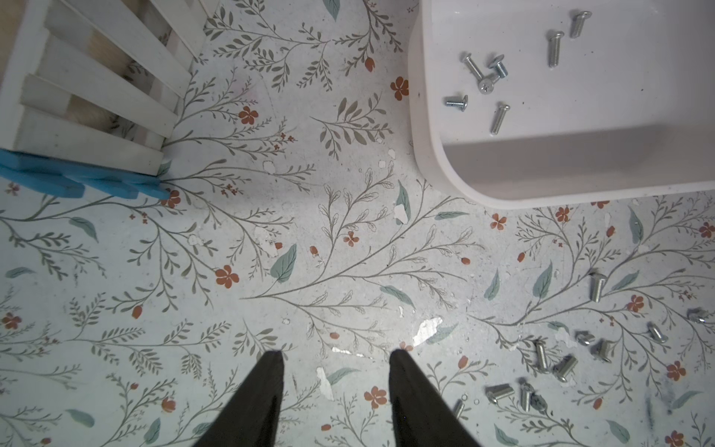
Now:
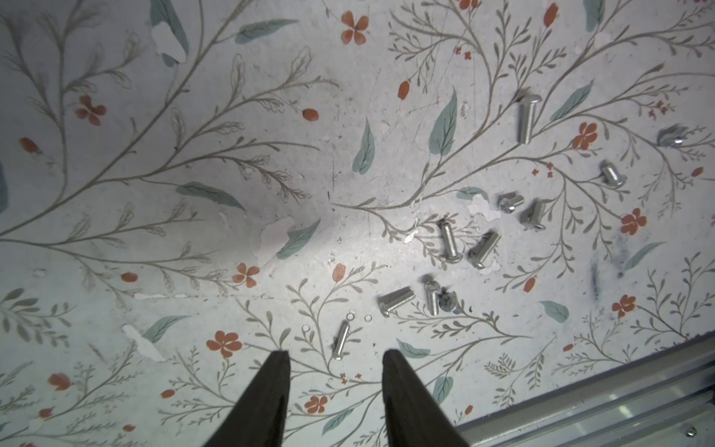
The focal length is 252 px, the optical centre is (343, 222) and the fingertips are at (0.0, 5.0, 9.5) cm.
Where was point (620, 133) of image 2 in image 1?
[660, 306]
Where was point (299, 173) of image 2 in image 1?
[452, 292]
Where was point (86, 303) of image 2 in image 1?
[303, 346]
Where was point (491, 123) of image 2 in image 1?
[572, 284]
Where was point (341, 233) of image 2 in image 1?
[469, 335]
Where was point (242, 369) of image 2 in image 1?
[381, 421]
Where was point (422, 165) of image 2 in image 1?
[527, 302]
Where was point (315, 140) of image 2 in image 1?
[465, 275]
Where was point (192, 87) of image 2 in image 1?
[406, 236]
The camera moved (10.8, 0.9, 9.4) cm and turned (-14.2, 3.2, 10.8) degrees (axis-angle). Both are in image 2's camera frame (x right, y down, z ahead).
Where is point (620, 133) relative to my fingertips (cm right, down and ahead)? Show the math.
Same point in image 1: (660, 306)
Lens distortion: small, but non-square pixels can throw off triangulation
Estimated depth ≈ 15.0 cm
Right of the camera ≈ 16.7 cm
Down from the camera ≈ -5.0 cm
From the fingertips = (right, down, depth) - fingertips = (16.7, -5.0, 15.0) - (0.0, 5.0, 9.5) = (16.7, -10.0, 5.5) cm
Between the fingers? no
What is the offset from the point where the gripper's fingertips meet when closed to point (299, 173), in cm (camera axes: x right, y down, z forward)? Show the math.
Same point in image 1: (452, 292)
Lens distortion: small
Corrected for the turn = (452, 292) rotated by (14.2, -3.2, -10.8) degrees = (438, 208)
Disparity in x = 438 - 299 = 139 px
Pixels from centre = 438 - 343 = 95 px
Depth = (focal length × move right - pixels from centre × move ahead) / disparity = (252 × 10.8 - 95 × 9.4) / 139 = (2721.6 - 893) / 139 = 1828.6 / 139 = 13.2 cm
Right of the camera ≈ -2.3 cm
Down from the camera ≈ -2.4 cm
From the fingertips = (right, down, depth) - fingertips = (-2.3, -2.4, 13.2) - (0.0, 5.0, 9.5) = (-2.3, -7.4, 3.7) cm
Between the fingers? no
